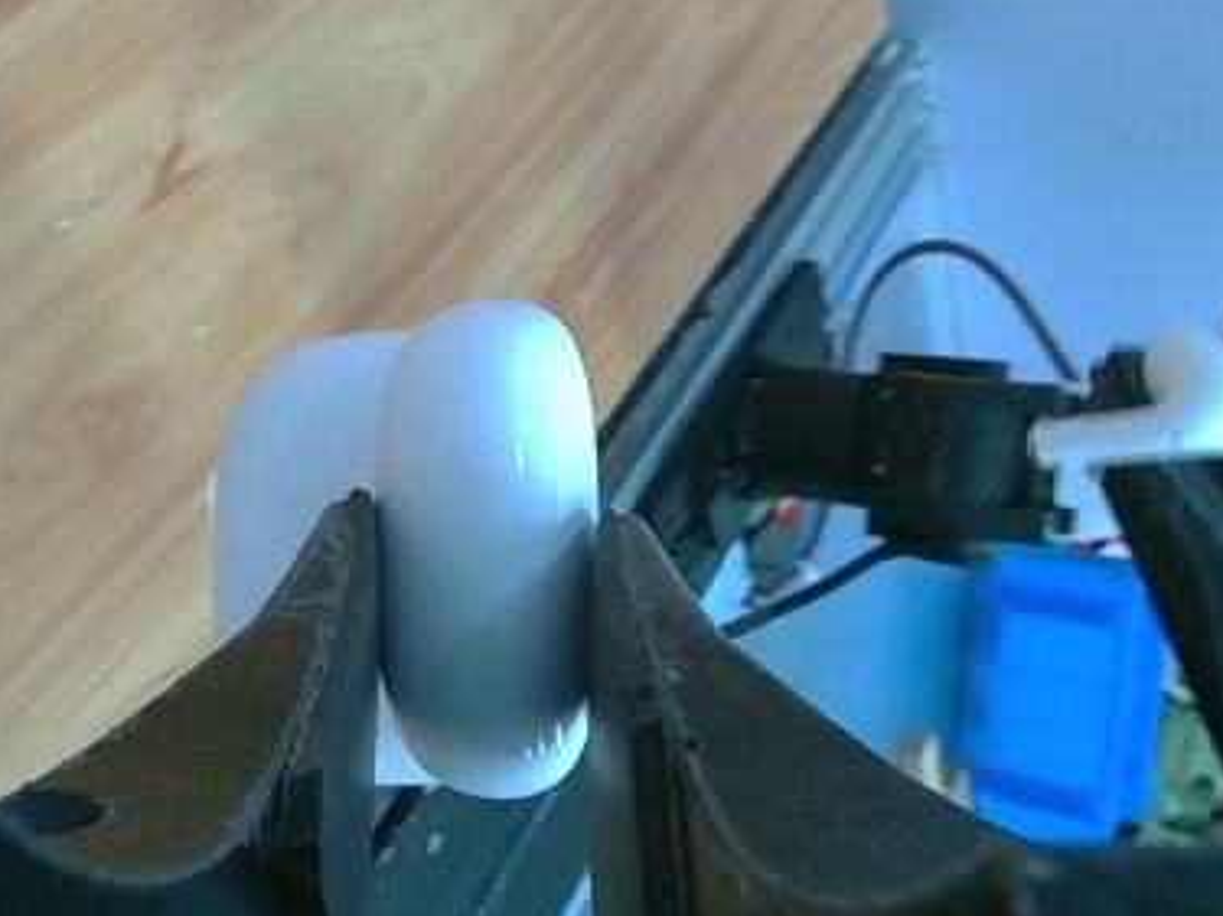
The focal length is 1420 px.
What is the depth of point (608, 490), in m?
0.590
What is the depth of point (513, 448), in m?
0.139
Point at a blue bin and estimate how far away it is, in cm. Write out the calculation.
Pixel: (1071, 653)
Edges: (962, 689), (1163, 706)
Apparent size = sqrt((1163 - 962)**2 + (706 - 689)**2) = 202 px
Real size ~ 14.1 cm
Distance from the camera = focal length * real size / apparent size = 1420 * 14.1 / 202 = 99.1 cm
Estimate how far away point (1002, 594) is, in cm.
101.1
